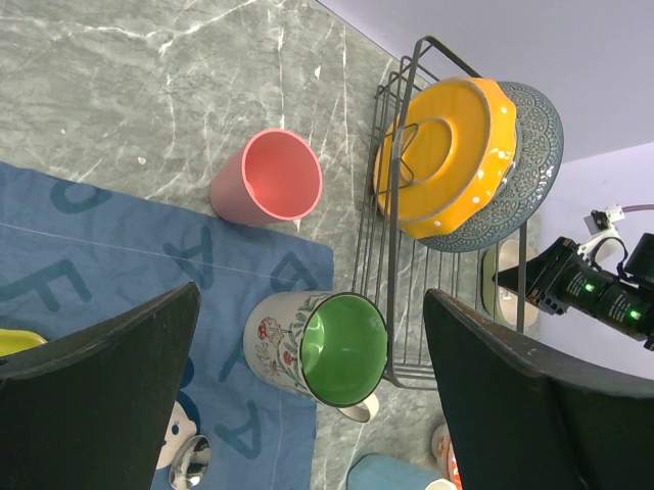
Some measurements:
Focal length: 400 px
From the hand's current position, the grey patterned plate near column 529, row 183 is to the right.
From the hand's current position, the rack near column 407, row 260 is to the right.
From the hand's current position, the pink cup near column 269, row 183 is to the left.
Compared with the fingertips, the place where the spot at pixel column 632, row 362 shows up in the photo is lower.
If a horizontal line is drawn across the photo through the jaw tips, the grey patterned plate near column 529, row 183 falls above it.
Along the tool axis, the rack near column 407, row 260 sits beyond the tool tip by 274mm.
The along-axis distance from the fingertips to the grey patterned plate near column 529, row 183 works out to 231mm.
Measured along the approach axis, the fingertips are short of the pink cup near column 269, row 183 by 225mm.
